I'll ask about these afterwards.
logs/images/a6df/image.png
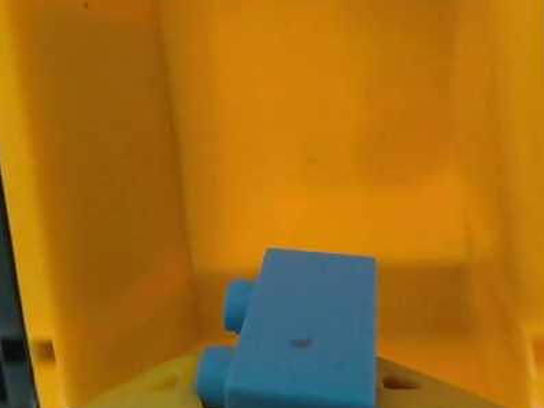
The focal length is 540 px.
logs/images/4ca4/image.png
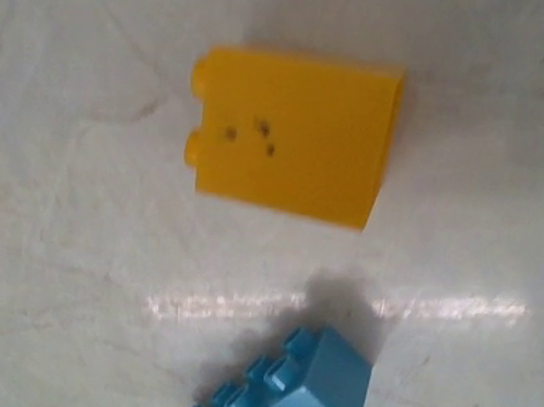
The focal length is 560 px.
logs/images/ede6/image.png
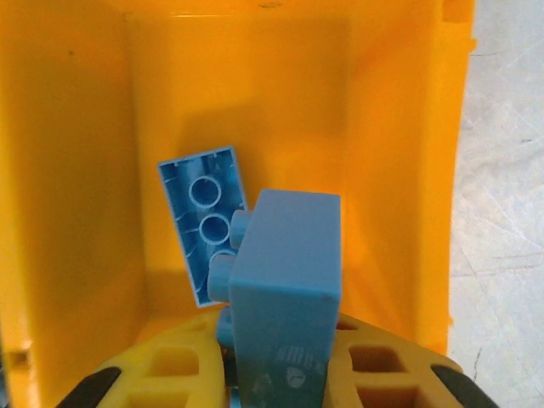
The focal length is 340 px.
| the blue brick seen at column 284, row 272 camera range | 57 mm |
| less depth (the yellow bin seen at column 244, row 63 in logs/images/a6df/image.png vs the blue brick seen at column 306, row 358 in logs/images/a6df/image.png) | The blue brick |
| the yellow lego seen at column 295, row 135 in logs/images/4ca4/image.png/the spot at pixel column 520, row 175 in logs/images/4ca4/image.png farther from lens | The spot at pixel column 520, row 175 in logs/images/4ca4/image.png |
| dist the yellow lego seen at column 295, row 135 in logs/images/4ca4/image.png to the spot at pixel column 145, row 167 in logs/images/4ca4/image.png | 63 mm |
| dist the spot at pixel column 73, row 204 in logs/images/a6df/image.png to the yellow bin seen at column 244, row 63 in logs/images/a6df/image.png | 79 mm |
